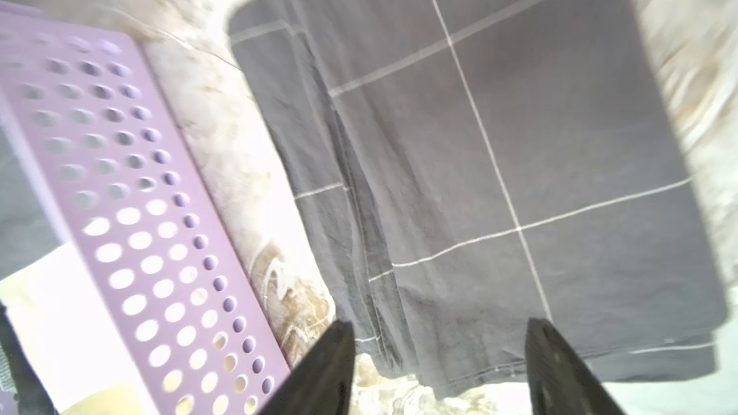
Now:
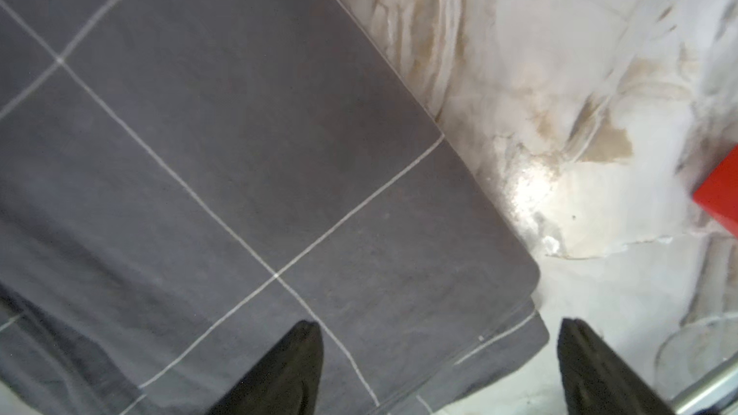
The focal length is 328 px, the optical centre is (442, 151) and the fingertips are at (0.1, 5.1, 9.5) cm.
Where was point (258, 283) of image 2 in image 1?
[503, 228]
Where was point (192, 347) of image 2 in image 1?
[440, 254]
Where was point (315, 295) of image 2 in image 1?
[540, 254]
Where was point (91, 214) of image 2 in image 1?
[422, 140]
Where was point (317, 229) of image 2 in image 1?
[564, 207]
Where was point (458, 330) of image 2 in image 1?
[652, 326]
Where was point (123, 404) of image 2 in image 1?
[376, 272]
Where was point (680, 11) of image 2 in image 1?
out of view
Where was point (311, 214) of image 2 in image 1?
[565, 195]
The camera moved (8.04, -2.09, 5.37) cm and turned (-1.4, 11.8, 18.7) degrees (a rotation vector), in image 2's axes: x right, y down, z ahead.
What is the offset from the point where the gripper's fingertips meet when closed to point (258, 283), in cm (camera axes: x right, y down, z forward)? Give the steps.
In image 1: (503, 228)
Lens distortion: small
With the camera's turn undone = (503, 228) rotated by (1.4, -11.8, -18.7) degrees = (455, 206)
Parallax in x = 455 - 258 = 197 px
Pixels from centre = 455 - 442 = 13 px
Depth = (focal length * move right - pixels from centre * move ahead) / parallax = (328 * 8.04 - 13 * 5.37) / 197 = (2637.12 - 69.81) / 197 = 2567.31 / 197 = 13.0 cm
Right of the camera ≈ -7.3 cm
Down from the camera ≈ 4.9 cm
From the fingertips = (right, down, depth) - fingertips = (-7.3, 4.9, 13.0) - (0.1, 5.1, 9.5) = (-7.4, -0.2, 3.5) cm
Between the fingers? no
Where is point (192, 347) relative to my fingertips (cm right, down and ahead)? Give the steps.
In image 1: (440, 254)
Lens distortion: small
With the camera's turn undone = (440, 254) rotated by (1.4, -11.8, -18.7) degrees = (405, 253)
Parallax in x = 405 - 192 = 213 px
Pixels from centre = 405 - 442 = -37 px
Depth = (focal length * move right - pixels from centre * move ahead) / parallax = (328 * 8.04 - (-37) * 5.37) / 213 = (2637.12 - (-198.69)) / 213 = 2835.81 / 213 = 13.3 cm
Right of the camera ≈ -10.2 cm
Down from the camera ≈ 7.4 cm
From the fingertips = (right, down, depth) - fingertips = (-10.2, 7.4, 13.3) - (0.1, 5.1, 9.5) = (-10.3, 2.3, 3.8) cm
Between the fingers? no
